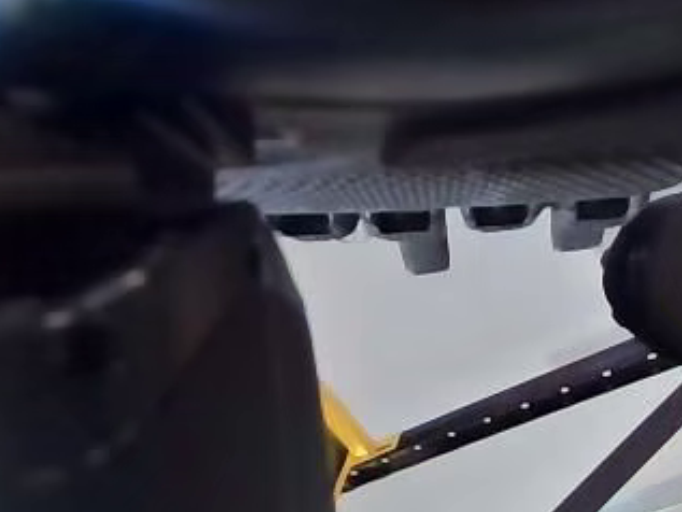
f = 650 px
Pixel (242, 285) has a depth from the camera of 5.4 cm.
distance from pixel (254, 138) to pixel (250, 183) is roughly 1.1 cm
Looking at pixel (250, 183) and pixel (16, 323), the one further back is pixel (250, 183).
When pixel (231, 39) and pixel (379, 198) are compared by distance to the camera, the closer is pixel (231, 39).
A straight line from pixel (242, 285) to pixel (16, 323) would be 1.8 cm long.
